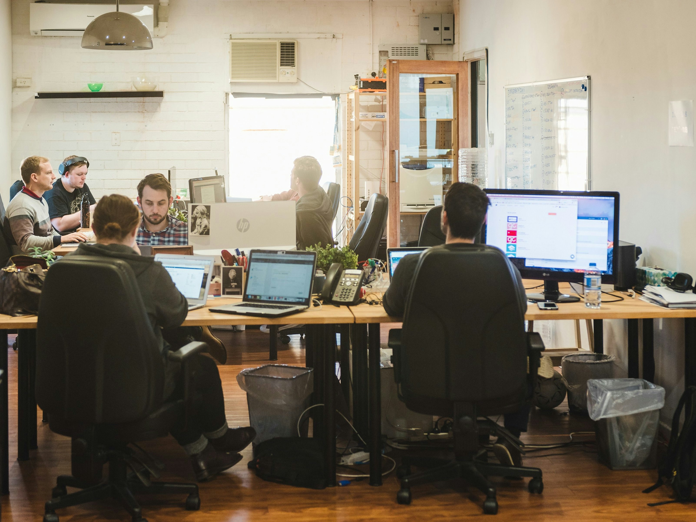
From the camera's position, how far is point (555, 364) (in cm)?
406

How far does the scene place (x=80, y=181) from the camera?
5.76m

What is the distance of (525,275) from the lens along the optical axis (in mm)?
3100

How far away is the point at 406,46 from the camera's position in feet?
23.2

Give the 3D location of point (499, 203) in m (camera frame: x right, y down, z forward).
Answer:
(0.67, -0.25, 3.12)

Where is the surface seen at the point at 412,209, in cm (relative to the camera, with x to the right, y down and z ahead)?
(58, -46, 633)

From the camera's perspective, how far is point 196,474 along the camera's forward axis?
8.88ft

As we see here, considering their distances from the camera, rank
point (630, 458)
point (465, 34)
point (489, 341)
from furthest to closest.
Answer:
point (465, 34) > point (630, 458) > point (489, 341)

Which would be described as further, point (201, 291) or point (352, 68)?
point (352, 68)

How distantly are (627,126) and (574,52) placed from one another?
0.81m

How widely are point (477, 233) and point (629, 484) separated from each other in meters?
1.15

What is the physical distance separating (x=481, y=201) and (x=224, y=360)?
63.5 inches

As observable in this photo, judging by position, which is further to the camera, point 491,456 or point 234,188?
point 234,188

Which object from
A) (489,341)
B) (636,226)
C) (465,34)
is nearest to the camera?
(489,341)

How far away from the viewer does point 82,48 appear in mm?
6606

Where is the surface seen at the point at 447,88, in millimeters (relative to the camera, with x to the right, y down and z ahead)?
(874, -1512, 6171)

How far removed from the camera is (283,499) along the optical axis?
2.56 meters

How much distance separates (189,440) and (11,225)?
8.91 ft

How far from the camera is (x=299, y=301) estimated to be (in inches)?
111

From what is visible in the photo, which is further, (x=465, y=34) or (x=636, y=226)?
(x=465, y=34)

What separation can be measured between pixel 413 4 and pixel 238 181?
8.26 ft

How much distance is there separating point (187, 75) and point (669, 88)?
499 cm

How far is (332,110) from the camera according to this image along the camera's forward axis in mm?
7488
